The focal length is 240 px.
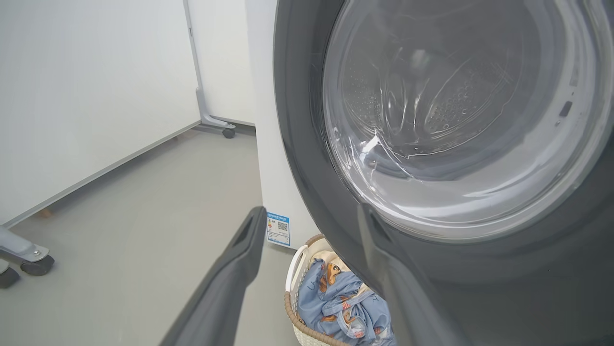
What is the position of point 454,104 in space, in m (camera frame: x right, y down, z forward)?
(0.242, -0.131, 0.389)

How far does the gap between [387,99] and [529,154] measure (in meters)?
0.240

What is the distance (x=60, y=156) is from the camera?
2.237 ft

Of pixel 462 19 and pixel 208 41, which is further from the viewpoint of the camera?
pixel 208 41

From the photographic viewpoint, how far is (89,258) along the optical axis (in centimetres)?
61.0

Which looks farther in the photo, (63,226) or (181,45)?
(181,45)

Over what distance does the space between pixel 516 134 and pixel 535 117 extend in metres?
0.032

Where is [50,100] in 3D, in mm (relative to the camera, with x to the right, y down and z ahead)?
(-733, -235, 625)

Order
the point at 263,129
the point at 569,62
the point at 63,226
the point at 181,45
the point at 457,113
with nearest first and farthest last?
the point at 569,62 < the point at 457,113 < the point at 263,129 < the point at 63,226 < the point at 181,45

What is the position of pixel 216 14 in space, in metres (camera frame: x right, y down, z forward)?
(-0.387, -0.704, 0.962)

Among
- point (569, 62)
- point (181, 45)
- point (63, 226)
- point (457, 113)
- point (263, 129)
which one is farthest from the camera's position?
point (181, 45)

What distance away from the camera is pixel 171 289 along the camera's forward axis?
1.835 feet

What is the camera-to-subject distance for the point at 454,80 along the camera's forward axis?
37.2 cm

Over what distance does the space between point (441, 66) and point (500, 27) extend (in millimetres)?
83

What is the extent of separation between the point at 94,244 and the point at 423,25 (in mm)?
931

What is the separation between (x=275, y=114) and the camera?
442 millimetres

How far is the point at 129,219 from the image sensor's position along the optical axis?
73.1cm

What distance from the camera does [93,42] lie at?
0.692m

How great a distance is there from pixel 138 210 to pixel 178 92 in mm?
574

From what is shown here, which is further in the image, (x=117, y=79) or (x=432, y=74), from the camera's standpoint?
(x=117, y=79)

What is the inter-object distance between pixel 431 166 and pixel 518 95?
161 mm

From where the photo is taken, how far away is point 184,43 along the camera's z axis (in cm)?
101.8

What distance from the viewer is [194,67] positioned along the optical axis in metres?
1.111
